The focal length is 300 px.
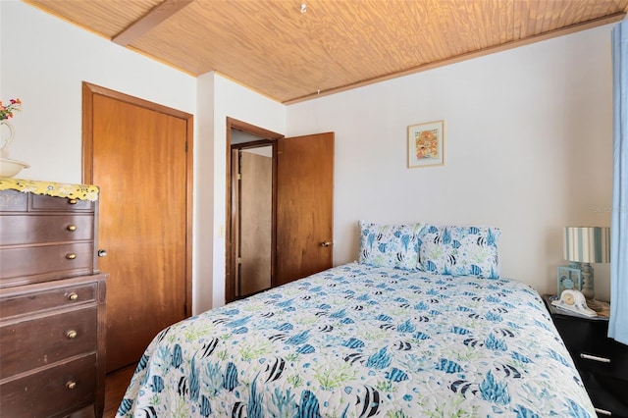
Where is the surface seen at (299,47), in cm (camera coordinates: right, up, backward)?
(-11, 128, -238)

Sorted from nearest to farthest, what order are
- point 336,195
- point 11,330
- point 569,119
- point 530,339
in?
point 530,339 < point 11,330 < point 569,119 < point 336,195

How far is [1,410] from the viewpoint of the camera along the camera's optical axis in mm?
1381

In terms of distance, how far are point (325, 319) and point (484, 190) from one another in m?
1.83

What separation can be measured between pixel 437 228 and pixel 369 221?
0.69 meters

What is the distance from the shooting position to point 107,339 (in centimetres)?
227

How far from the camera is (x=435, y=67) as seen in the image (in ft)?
8.72

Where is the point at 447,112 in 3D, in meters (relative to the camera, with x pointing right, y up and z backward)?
(1.17, 0.84, -2.62)

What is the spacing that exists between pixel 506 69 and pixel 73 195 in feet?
10.2

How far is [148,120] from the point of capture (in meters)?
2.49

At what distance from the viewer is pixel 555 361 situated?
1008mm

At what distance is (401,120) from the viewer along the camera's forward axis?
2.85m

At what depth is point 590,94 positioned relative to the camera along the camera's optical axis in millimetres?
2082

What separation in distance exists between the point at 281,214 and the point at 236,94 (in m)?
1.37

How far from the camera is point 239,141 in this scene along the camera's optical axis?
4.18 m

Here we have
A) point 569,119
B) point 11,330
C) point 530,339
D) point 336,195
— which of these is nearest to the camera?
point 530,339

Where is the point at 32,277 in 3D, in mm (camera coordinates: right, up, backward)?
(-1405, -341, -1500)

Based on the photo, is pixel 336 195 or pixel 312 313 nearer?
pixel 312 313

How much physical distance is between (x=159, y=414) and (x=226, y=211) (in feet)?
6.10

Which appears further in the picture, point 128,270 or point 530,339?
point 128,270

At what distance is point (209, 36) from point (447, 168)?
7.14 ft

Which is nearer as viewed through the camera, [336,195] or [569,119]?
[569,119]

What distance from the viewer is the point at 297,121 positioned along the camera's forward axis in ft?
11.7
